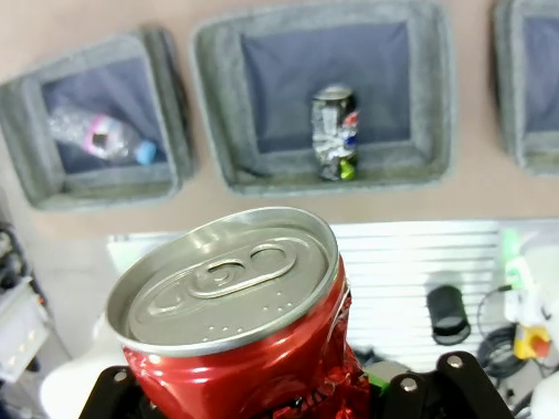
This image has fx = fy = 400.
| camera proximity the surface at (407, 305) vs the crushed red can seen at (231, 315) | The crushed red can seen at (231, 315). |
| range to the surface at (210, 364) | 83 millimetres. |
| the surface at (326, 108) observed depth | 461 millimetres. |
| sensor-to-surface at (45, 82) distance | 541 millimetres. |
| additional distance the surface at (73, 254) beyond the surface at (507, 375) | 1128 millimetres. |
